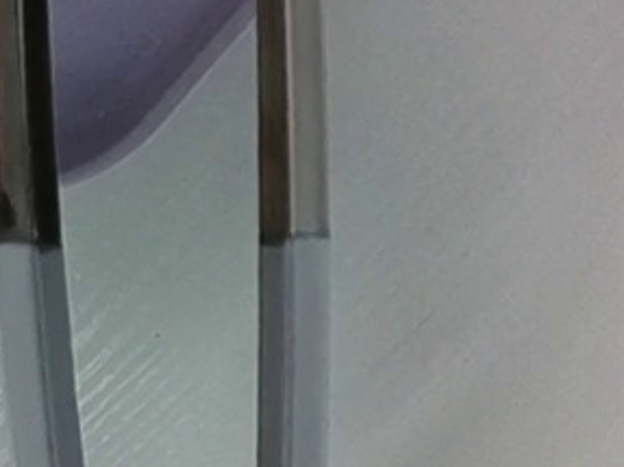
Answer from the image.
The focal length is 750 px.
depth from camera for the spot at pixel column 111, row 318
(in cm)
about 15.0 cm

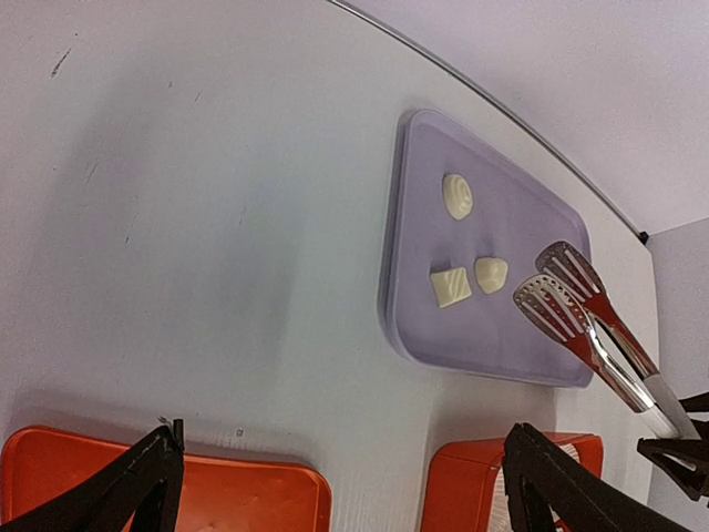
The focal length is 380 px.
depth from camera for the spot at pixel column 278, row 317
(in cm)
about 21.7 cm

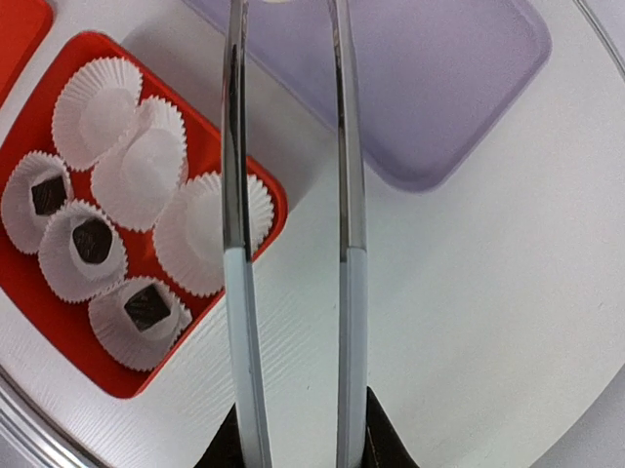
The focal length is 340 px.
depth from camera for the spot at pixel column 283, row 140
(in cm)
about 22.1 cm

